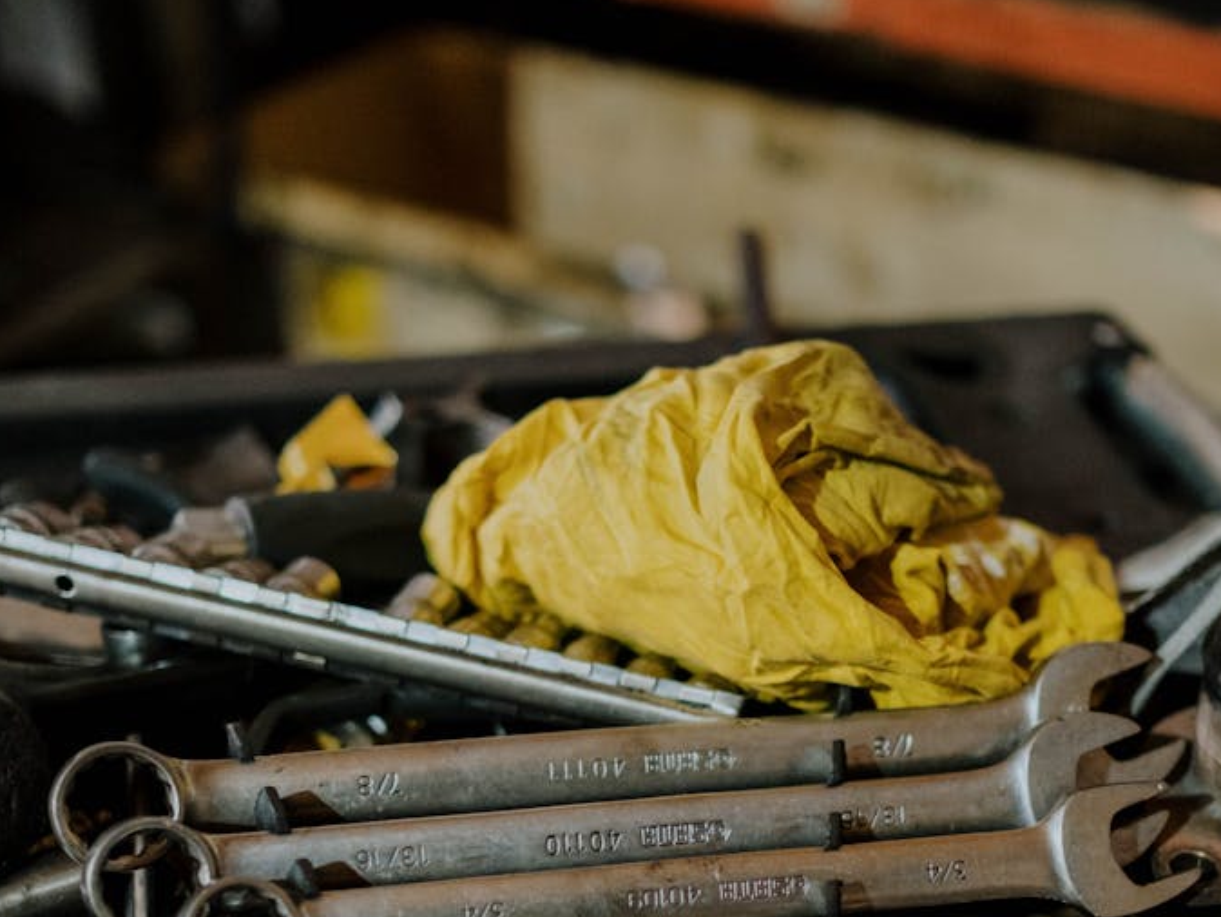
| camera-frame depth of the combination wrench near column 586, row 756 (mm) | 719 |
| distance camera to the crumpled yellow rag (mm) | 727 |
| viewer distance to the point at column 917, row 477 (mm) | 776 |
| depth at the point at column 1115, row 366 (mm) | 993 |
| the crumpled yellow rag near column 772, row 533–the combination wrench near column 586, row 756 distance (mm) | 74 |
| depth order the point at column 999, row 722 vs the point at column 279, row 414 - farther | point at column 279, row 414 |
